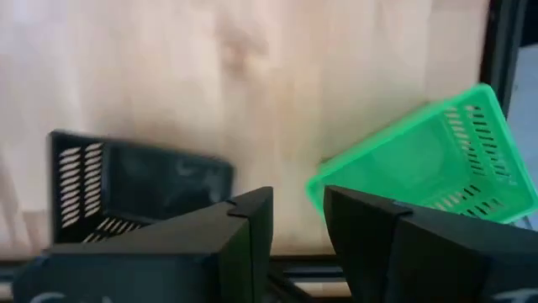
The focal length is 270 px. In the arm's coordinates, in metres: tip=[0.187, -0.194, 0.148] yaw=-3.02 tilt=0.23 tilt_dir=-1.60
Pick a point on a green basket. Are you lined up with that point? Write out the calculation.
Green basket: at (437, 164)
Spot straight below the gripper: (276, 152)
Gap right in the picture ≈ 0.159 m
Gap up in the picture ≈ -0.011 m
Picture right, in the arm's axes = (cos(yaw), sin(yaw)) = (cos(-3.02), sin(-3.02)) = (-0.993, -0.121)
Picture up, in the arm's axes = (-sin(yaw), cos(yaw)) = (0.121, -0.993)
Move = gap right · picture right + gap up · picture up = 0.159 · (-0.993, -0.121) + (-0.011) · (0.121, -0.993) = (-0.159, -0.008) m
Goal = tip + move = (0.187, -0.194) + (-0.159, -0.008) = (0.028, -0.202) m
Length of the move = √((-0.159)² + (-0.008)²) = 0.159 m
Lined up (within 0.02 m)? 0.159 ≥ 0.02, so no
